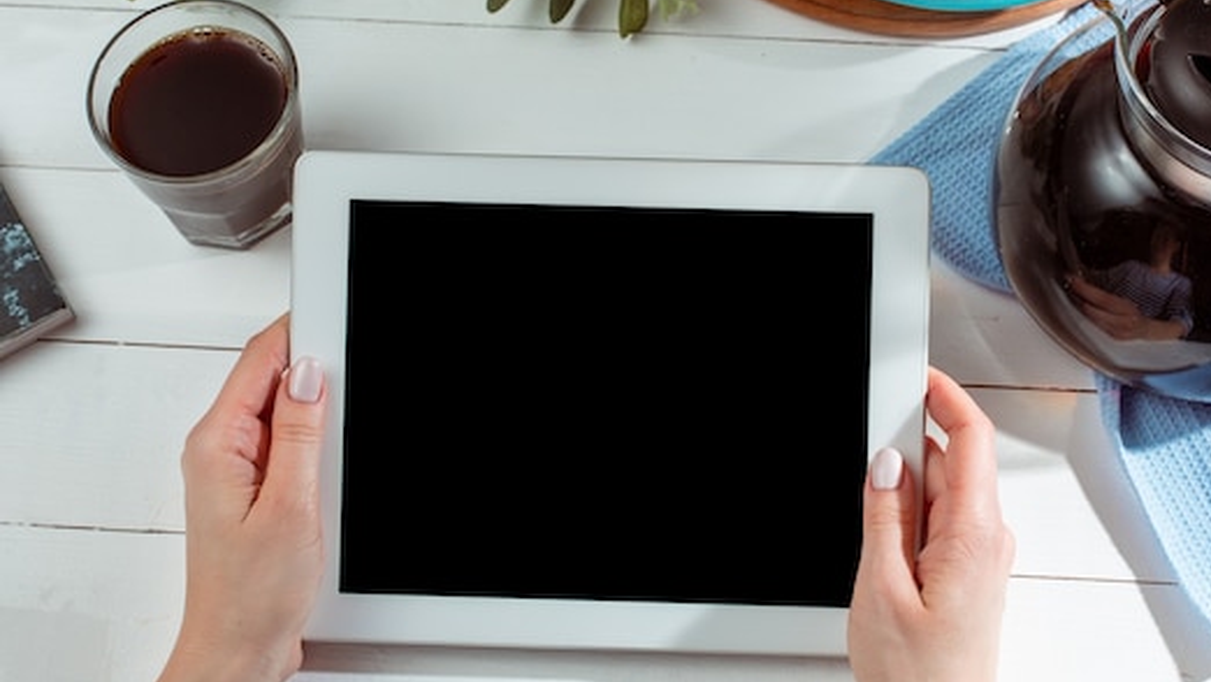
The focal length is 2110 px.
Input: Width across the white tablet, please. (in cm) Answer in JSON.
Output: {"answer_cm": 23.1}
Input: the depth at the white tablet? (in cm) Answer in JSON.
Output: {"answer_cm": 82.0}
